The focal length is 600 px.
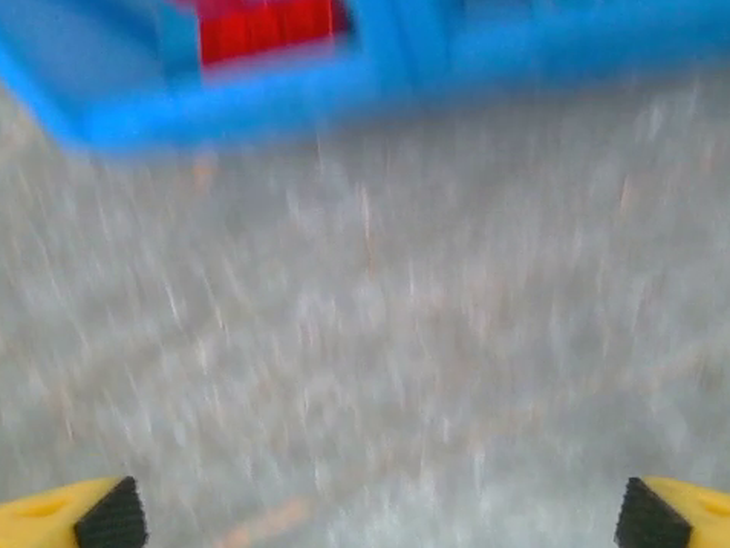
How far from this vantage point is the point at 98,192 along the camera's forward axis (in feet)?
1.030

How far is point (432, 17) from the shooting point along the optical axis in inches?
7.41

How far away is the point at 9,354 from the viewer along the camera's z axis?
327mm

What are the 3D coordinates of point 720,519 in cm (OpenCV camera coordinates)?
(4.4, 3.1, 7.3)

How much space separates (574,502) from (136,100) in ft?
0.773

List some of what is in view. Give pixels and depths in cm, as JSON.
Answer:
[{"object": "blue bin", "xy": [387, 46], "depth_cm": 19.8}]

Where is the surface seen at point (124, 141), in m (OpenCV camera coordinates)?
(-0.101, -0.055, 0.252)

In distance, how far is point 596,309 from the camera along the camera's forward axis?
23.3 centimetres

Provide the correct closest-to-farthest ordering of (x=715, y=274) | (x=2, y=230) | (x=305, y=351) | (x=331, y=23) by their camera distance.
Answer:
(x=715, y=274) < (x=331, y=23) < (x=305, y=351) < (x=2, y=230)

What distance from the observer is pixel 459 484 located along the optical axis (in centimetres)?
24.6

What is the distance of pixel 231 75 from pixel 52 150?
15.4cm

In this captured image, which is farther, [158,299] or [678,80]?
[158,299]

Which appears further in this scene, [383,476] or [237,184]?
[237,184]

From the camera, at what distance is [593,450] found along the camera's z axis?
231 mm

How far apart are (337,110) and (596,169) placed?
0.105 metres

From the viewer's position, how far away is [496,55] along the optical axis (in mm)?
197

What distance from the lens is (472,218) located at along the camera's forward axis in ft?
0.823

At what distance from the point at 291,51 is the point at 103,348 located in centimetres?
17.6
